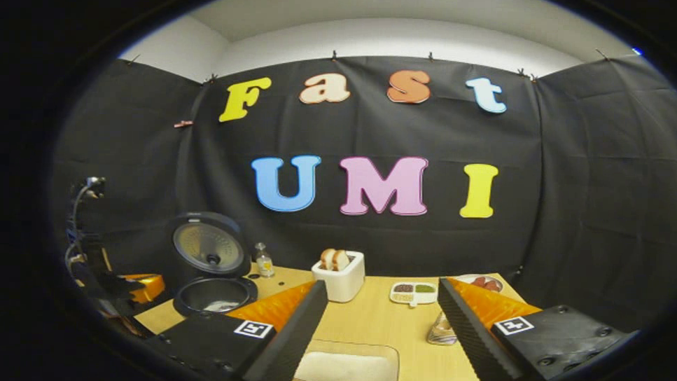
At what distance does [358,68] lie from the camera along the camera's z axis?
805mm

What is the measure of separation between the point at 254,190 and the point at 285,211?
193mm

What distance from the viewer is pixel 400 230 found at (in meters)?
0.823

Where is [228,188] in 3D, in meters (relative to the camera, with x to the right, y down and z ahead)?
(-0.530, -0.027, 0.898)

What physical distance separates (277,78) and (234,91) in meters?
0.229

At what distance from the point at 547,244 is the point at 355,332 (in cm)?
94.2

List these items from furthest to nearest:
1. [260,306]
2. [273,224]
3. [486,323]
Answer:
[273,224] > [260,306] > [486,323]

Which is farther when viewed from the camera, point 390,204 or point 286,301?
point 390,204

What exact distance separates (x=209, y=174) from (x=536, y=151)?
1558 mm

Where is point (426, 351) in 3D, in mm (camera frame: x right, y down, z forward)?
(187, 442, 326)

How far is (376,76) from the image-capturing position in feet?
2.601

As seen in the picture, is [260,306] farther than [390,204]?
No

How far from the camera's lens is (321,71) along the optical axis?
2.771ft

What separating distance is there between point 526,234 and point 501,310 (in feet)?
3.323

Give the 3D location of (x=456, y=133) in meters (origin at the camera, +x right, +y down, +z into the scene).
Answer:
(0.465, -0.281, 0.742)

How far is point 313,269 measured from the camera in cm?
62.2

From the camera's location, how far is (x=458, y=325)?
0.259ft

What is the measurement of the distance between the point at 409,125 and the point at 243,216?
863mm

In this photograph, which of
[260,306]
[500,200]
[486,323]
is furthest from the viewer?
[500,200]

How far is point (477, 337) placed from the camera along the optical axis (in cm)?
5.1

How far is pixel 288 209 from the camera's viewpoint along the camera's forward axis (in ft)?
3.020

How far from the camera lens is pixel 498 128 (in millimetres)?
688

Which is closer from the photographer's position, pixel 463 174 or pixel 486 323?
pixel 486 323
